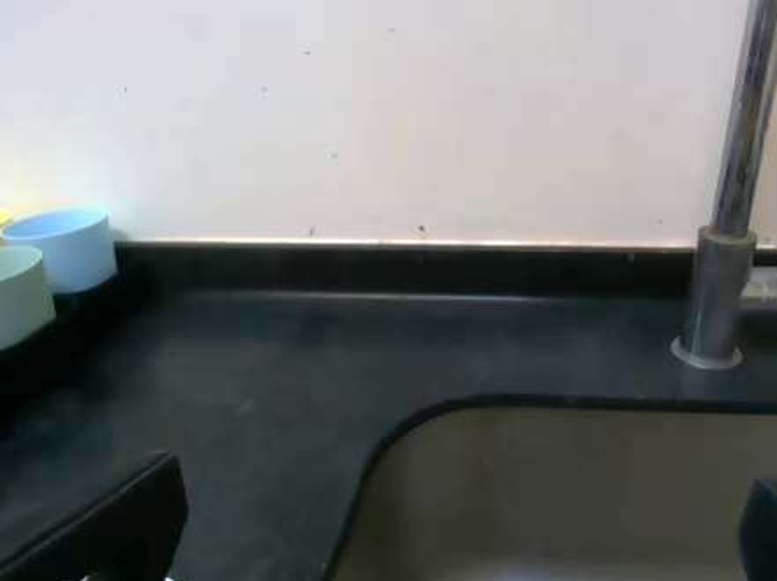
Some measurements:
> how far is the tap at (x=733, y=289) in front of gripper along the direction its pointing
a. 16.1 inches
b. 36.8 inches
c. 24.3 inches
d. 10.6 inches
d
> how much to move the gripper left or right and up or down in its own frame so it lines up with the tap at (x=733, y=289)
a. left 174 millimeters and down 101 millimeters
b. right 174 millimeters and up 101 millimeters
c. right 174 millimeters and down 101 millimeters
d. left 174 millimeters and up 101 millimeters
c
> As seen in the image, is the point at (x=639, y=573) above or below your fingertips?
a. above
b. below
b
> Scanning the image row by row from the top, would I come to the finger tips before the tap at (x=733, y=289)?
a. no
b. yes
a
